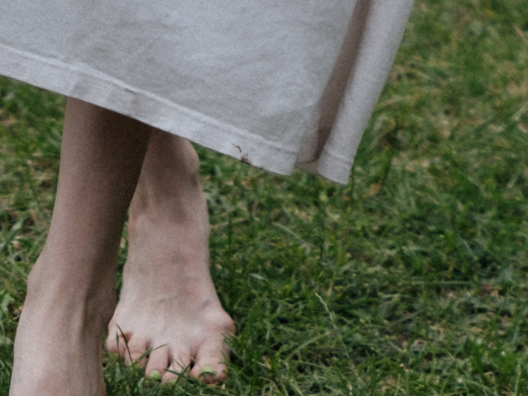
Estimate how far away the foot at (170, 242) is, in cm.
195.6
